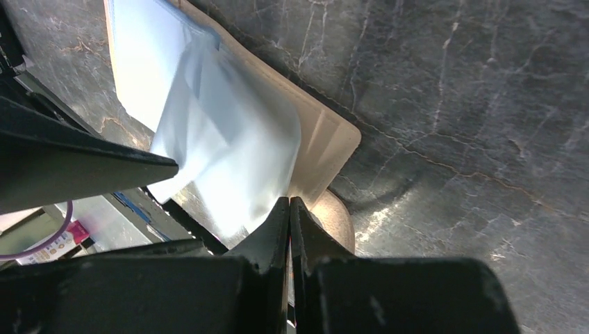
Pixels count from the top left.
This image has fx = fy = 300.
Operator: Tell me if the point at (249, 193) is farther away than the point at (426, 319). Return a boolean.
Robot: true
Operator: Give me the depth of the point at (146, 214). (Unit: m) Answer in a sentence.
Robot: The camera is 0.351 m from the point at (146, 214).
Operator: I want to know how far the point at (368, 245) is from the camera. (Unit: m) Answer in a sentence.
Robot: The depth is 0.155 m.
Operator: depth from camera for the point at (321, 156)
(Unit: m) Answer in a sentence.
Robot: It's roughly 0.134 m from the lens.
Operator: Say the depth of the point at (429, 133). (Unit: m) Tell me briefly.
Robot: Looks like 0.104 m.
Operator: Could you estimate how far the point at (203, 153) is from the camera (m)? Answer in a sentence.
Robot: The depth is 0.151 m.
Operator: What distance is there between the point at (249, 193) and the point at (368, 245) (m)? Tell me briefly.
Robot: Looks like 0.067 m.
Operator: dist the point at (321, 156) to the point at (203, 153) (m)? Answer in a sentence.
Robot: My estimate is 0.061 m.
